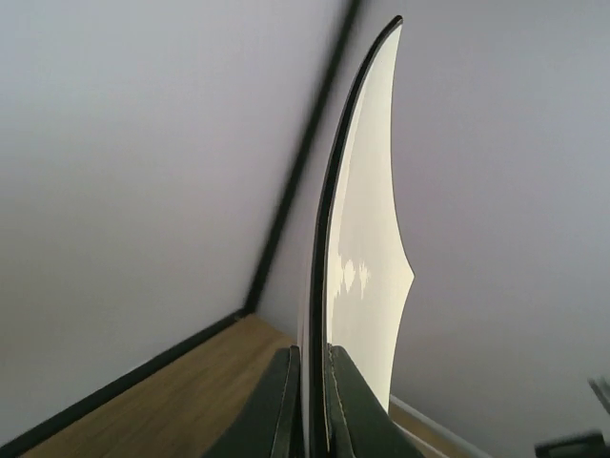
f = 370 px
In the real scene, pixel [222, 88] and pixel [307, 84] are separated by 0.253m, point to point.
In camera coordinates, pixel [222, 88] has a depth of 0.547m.
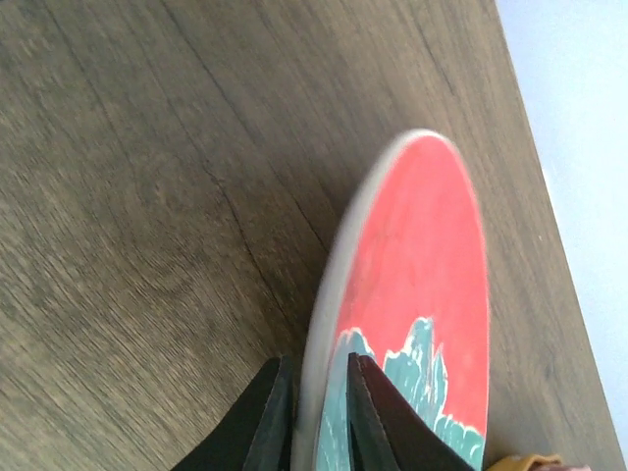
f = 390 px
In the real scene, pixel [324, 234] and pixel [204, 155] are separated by 0.065m, point to point.
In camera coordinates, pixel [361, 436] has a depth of 0.069m.
